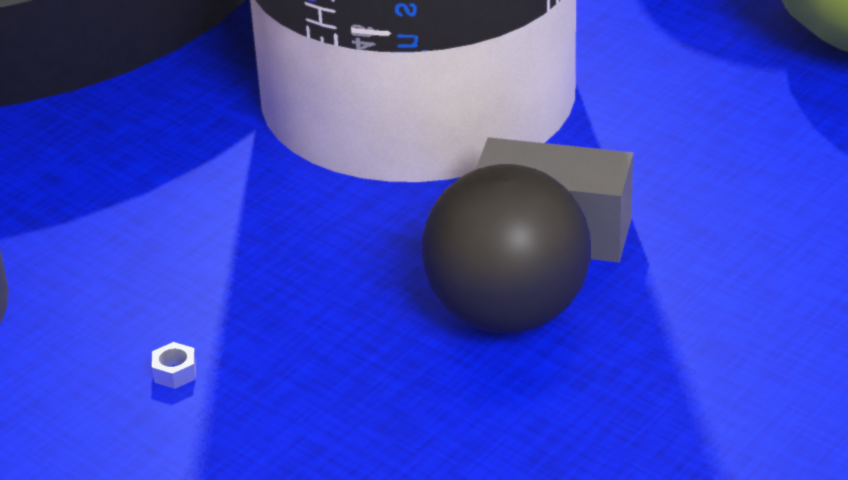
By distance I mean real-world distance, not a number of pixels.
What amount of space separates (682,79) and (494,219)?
130 millimetres

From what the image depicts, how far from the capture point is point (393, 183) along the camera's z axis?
53.8cm

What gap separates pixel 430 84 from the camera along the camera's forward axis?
1.708 ft

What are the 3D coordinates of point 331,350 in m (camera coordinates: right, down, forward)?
(-0.022, 0.026, 0.485)

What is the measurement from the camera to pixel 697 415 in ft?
1.516

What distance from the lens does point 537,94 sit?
1.768 feet

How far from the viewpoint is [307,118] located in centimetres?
53.9

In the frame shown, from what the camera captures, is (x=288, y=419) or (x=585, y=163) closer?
(x=288, y=419)

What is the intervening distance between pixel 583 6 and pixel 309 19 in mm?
117

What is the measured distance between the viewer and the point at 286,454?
1.500 ft

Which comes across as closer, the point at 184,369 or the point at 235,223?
the point at 184,369

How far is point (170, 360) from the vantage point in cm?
48.2

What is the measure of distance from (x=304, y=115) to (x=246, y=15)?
81 millimetres

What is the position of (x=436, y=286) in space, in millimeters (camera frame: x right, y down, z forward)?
(3, 11, 474)

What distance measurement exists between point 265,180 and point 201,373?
7.8 centimetres

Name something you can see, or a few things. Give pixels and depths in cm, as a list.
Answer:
- nut (170,359): 48.2 cm

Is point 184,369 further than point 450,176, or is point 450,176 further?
point 450,176

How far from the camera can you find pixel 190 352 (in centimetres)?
47.9
